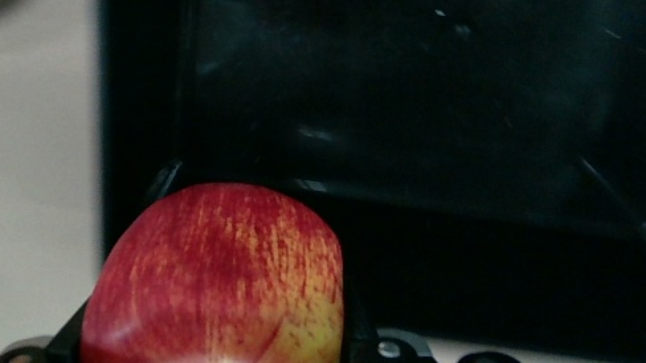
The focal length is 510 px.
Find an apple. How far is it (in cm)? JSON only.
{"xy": [213, 313], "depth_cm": 11.1}
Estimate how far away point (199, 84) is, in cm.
29.3
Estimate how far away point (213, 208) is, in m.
0.135
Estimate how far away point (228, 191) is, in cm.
14.3
